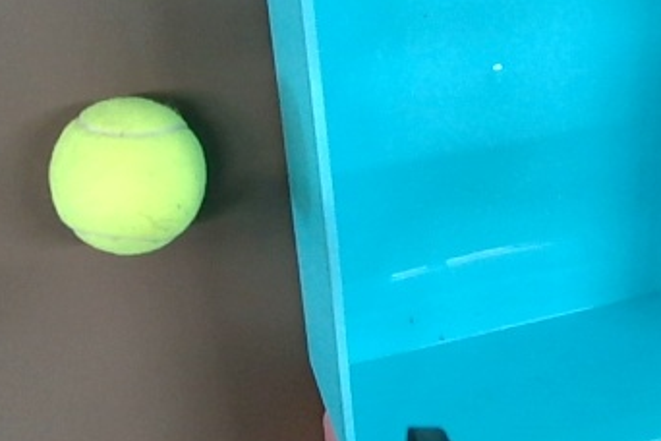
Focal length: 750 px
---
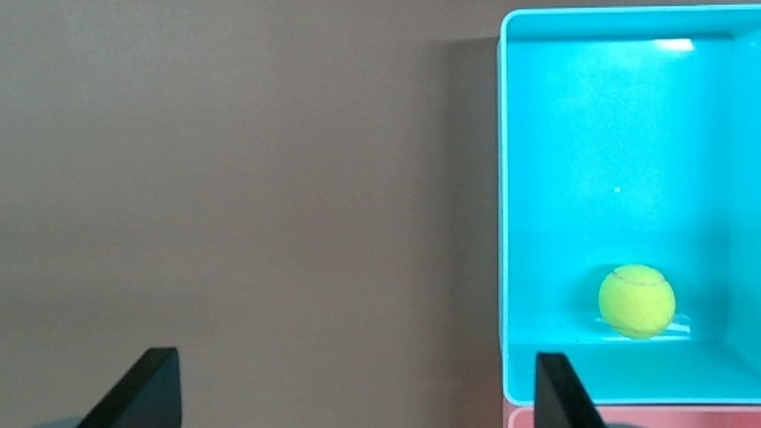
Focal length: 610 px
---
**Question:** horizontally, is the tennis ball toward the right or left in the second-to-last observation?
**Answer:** Left.

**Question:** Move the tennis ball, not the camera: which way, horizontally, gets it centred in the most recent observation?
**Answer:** Left.

